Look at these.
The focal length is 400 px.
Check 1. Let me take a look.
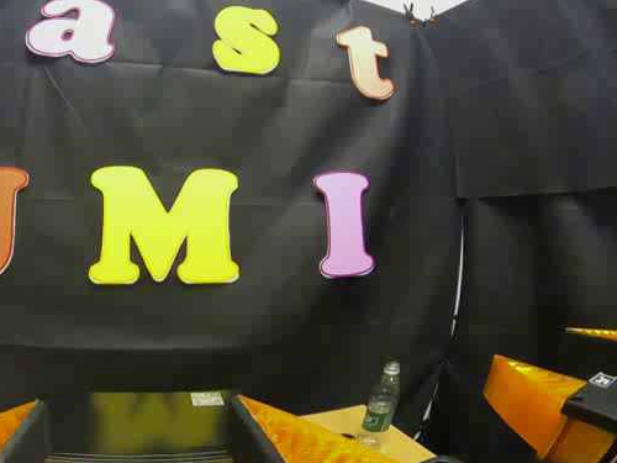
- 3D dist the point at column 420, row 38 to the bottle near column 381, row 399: 44 inches
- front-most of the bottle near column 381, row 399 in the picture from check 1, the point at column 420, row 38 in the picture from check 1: the bottle near column 381, row 399 in the picture from check 1
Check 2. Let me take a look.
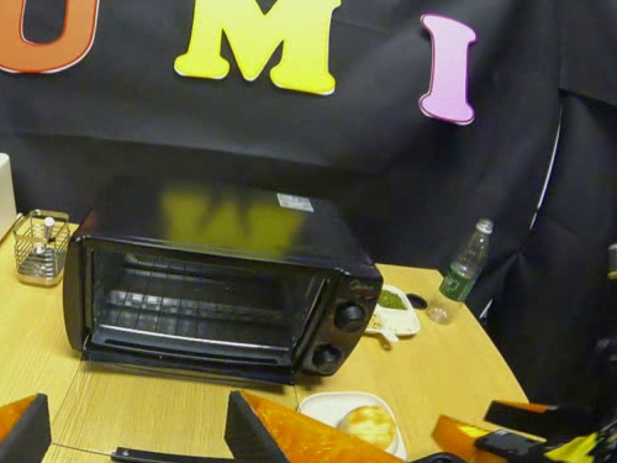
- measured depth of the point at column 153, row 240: 13 inches
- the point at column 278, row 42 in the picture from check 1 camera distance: 36 inches
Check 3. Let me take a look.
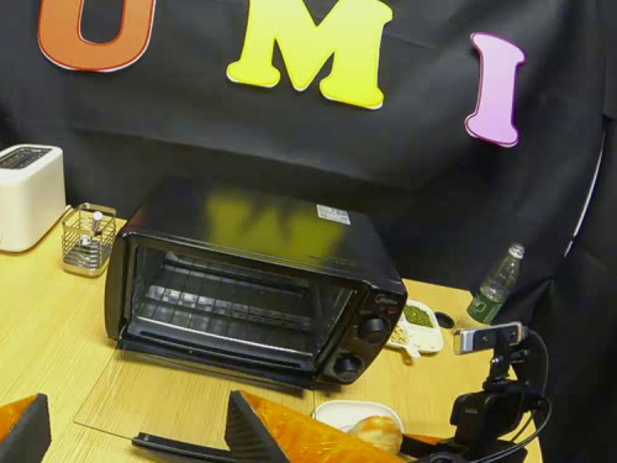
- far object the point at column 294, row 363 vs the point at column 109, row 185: the point at column 109, row 185
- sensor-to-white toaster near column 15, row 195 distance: 18 inches
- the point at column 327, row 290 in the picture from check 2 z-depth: 15 inches
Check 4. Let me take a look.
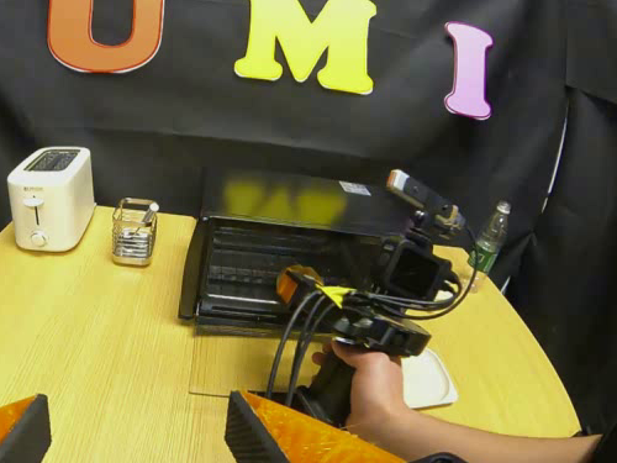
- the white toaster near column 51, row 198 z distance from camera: 20 inches
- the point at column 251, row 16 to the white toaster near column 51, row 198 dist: 24 inches
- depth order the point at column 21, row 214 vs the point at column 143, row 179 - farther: the point at column 143, row 179
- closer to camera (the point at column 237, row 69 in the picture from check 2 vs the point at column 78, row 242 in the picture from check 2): the point at column 78, row 242 in the picture from check 2
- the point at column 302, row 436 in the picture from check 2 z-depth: 4 inches
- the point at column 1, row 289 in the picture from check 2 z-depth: 16 inches
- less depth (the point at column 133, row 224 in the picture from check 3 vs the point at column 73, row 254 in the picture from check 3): the point at column 133, row 224 in the picture from check 3
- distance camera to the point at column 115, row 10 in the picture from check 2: 23 inches
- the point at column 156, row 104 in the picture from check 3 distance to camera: 28 inches
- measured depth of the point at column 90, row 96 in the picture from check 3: 27 inches
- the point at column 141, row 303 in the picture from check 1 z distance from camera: 29 inches
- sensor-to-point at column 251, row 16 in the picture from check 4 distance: 29 inches
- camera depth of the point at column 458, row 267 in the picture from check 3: 37 inches
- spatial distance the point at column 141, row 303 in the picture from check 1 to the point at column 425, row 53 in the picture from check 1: 45 inches
